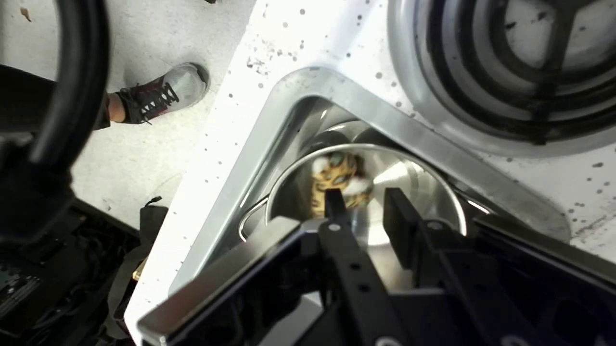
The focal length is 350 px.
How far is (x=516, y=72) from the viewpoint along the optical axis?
161 millimetres

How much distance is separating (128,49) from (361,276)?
964 millimetres

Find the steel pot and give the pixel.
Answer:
[423, 187]

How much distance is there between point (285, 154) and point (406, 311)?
0.505 ft

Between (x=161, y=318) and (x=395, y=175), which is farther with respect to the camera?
(x=395, y=175)

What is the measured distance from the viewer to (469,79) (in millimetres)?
164

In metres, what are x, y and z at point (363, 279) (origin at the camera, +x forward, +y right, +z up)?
(0.089, 0.014, -0.027)

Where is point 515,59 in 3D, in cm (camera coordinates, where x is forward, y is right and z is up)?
(15.9, 9.3, 5.2)

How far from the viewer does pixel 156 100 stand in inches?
33.12

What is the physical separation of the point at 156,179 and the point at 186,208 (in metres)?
0.927

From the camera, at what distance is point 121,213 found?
1218 millimetres

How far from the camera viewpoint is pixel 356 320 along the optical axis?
0.246 feet

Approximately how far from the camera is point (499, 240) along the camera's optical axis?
4.62 inches

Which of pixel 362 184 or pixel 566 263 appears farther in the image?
pixel 362 184

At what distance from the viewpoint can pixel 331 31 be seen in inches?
6.88

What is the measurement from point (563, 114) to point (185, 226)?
0.800ft

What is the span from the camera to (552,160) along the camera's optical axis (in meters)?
0.179

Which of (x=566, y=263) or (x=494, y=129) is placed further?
(x=494, y=129)
